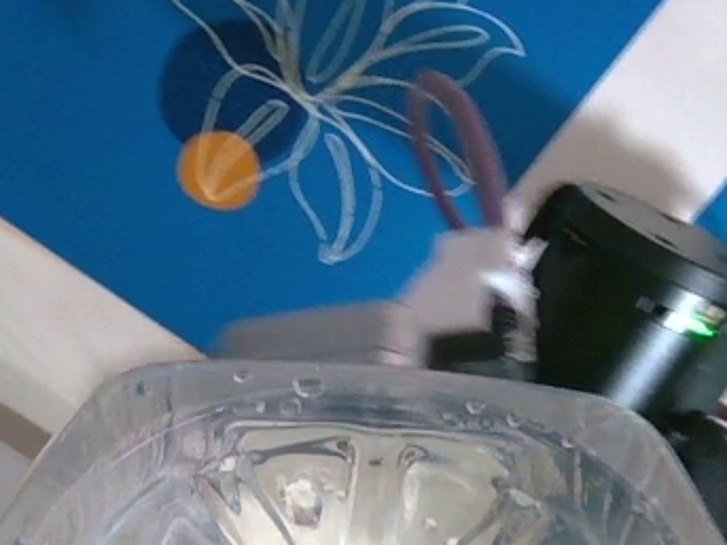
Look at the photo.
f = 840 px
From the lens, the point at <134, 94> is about sixty-two centimetres away.
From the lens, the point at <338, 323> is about fifteen centimetres away.
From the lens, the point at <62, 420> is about sixty-nine centimetres away.
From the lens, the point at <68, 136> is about sixty-two centimetres away.
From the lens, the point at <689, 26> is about sixty-one centimetres away.
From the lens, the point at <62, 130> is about sixty-two centimetres away.
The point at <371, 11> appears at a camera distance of sixty centimetres.
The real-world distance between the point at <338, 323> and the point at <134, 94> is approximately fifty-one centimetres.
